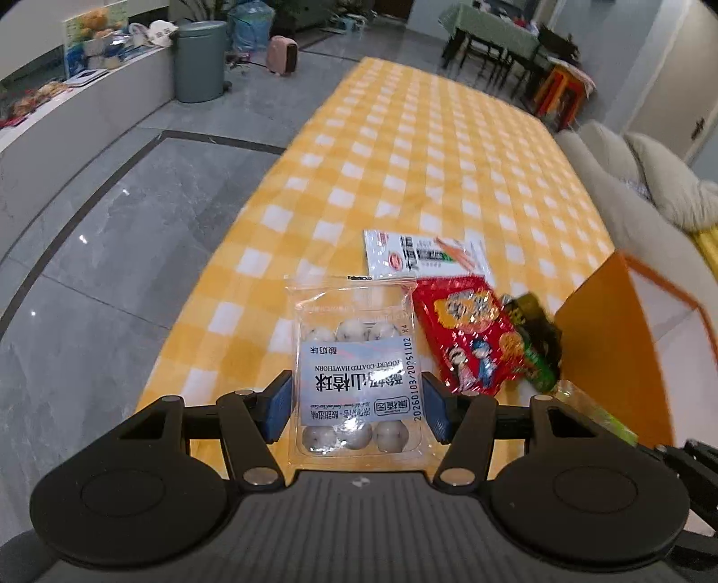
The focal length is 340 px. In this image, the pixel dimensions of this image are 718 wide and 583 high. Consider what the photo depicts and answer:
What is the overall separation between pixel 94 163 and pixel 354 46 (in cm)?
249.1

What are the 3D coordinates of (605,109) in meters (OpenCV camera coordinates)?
(1.901, -1.467, 1.763)

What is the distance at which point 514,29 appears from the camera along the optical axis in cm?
202.3

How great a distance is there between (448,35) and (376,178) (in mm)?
4721

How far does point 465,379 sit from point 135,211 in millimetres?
994

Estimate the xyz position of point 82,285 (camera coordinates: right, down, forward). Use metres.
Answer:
(-0.710, -0.032, 0.638)

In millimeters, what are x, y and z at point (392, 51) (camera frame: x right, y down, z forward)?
(305, -2368, 2573)

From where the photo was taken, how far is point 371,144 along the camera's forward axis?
0.461 metres

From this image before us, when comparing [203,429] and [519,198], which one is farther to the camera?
[519,198]

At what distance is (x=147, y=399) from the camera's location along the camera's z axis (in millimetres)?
203

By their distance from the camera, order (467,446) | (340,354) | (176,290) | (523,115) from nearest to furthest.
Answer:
(467,446) → (340,354) → (176,290) → (523,115)

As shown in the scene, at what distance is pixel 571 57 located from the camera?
2066 mm

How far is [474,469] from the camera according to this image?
6.1 cm

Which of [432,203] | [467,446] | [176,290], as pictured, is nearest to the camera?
[467,446]

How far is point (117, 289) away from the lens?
0.661 meters

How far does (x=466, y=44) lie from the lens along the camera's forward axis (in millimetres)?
2741

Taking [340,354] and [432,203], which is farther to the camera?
[432,203]

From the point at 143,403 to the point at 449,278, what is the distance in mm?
280

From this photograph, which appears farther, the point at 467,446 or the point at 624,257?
the point at 624,257

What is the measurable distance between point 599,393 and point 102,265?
39.70 inches

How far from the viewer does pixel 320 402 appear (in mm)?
128

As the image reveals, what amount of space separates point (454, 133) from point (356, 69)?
35.6cm

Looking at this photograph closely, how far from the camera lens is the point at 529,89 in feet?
8.562
